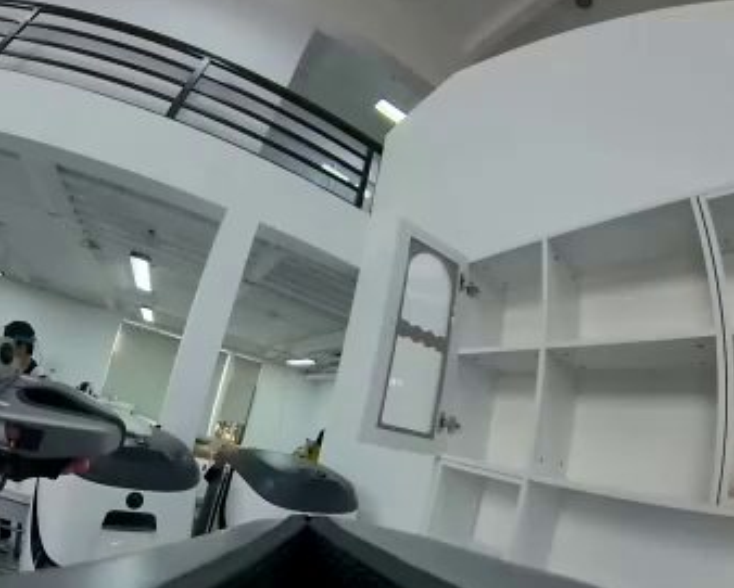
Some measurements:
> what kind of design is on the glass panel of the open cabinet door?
it has an arched top and a wavy grey band running across the middle.
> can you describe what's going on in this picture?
it's a tilted, wide-angle view of a bright white indoor space with an upper level behind a black railing. on the right there's an empty white cabinet with one door swung open, and on the left there's some grey and white equipment. a person in a dark cap is partly visible at the far left edge.
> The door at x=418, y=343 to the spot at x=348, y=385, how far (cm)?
100cm
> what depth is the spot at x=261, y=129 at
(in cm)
231cm
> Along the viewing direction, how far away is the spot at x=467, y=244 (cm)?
148cm
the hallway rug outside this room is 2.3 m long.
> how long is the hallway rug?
the hallway rug is 2.3 m long.
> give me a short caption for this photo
an empty white cabinet hangs open beneath a black-railed upper level.
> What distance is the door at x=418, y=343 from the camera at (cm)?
91cm
